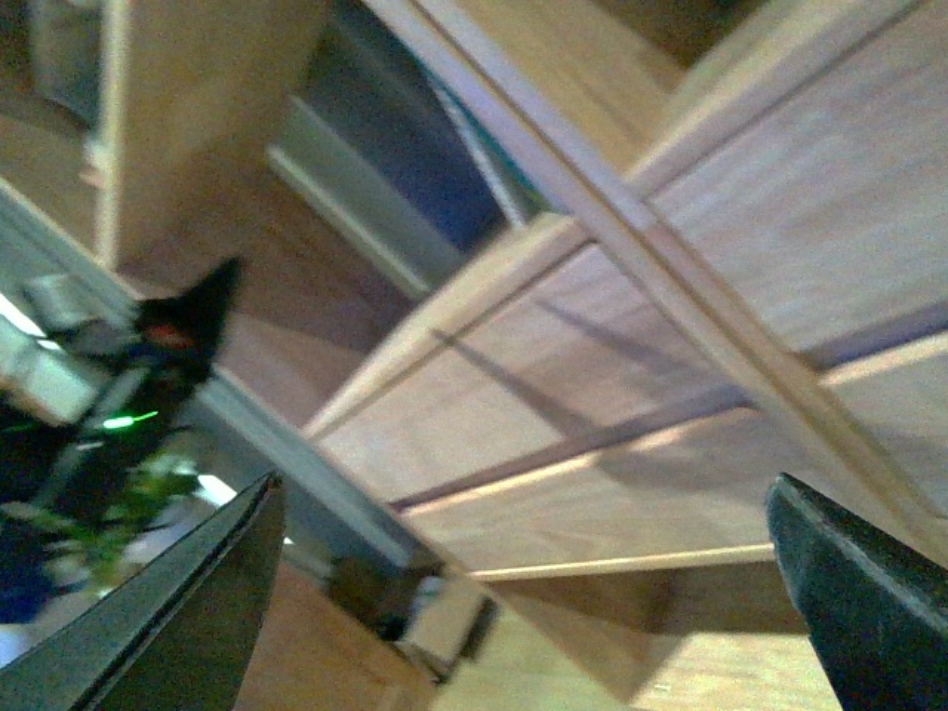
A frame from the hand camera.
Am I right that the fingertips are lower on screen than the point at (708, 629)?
no
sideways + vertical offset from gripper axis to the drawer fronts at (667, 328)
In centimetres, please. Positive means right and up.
[11.9, -10.7]
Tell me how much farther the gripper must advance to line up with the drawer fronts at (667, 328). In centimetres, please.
27.5
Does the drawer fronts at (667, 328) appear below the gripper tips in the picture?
no
